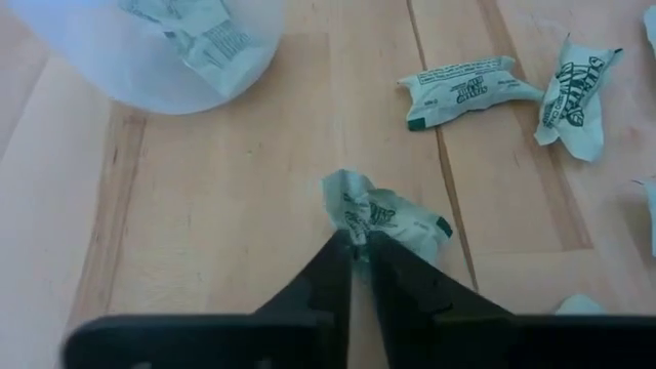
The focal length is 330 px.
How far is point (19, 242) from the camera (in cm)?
11.5
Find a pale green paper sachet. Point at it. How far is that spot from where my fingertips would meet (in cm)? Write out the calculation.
Where the fingertips would meet: pixel (361, 245), depth ≈ 11.0 cm
Pale green paper sachet: pixel (367, 209), depth ≈ 11.2 cm
Ahead = object depth − fingertip depth = 11.2 − 11.0 = 0.2 cm
Right of the fingertips ≈ 0.2 cm
Down from the fingertips ≈ -1.2 cm
Distance = √(ahead² + right² + down²) = √(0.2² + 0.2² + (-1.2)²) = 1.2 cm
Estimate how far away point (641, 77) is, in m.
0.145
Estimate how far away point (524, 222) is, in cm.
11.7
